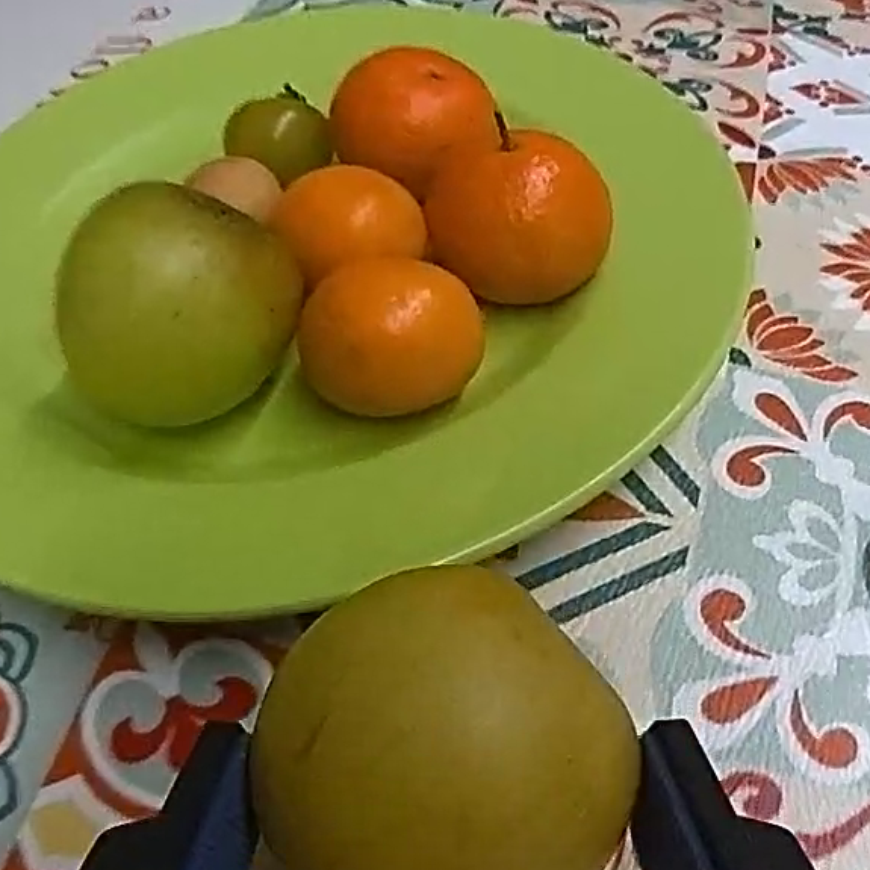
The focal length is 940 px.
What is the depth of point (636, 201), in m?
0.211
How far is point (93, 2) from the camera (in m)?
0.365
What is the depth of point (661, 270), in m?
0.194
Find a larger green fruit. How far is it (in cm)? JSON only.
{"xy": [444, 763], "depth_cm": 9.5}
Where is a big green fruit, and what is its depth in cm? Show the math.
Pixel: (174, 292)
Edge pixels: (116, 417), (222, 204)
Size in pixels = √((222 − 116)² + (417 − 204)²) = 238 px
Physical size ≈ 4.5 cm
Depth = focal length × physical size / size in pixels = 940 × 4.5 / 238 = 17.8 cm
